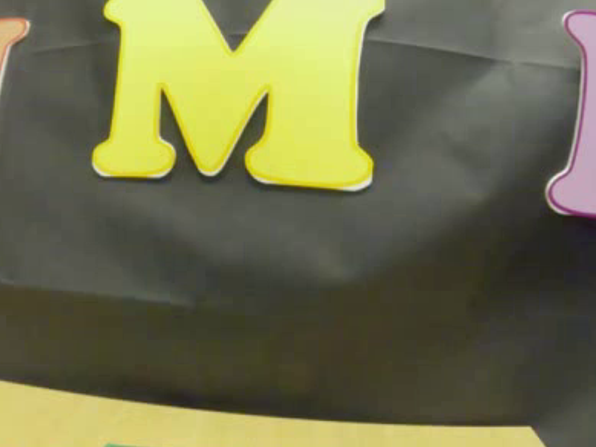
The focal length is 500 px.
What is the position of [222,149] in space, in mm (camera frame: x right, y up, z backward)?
(-89, 104, -588)

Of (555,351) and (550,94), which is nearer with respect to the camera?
(550,94)

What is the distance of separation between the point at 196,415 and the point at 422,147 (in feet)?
1.627

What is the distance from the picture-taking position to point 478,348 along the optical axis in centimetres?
62.0

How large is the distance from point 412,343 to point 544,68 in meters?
0.452

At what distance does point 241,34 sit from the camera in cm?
57.9

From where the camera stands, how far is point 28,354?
2.036 feet

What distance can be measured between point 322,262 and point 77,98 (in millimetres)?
405

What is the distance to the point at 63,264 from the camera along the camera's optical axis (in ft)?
1.967

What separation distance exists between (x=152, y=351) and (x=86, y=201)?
0.803 ft

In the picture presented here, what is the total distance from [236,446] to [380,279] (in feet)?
0.982

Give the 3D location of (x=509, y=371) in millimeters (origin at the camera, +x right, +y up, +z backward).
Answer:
(306, -225, -626)

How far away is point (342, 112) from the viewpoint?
1.895 feet

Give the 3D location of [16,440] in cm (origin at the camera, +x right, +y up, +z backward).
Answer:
(-35.5, -29.1, -48.3)

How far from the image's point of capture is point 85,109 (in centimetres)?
59.3

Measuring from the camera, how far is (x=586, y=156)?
0.552 m

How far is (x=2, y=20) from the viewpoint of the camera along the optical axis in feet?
1.948

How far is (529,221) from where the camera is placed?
577mm

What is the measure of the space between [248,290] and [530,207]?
0.375m
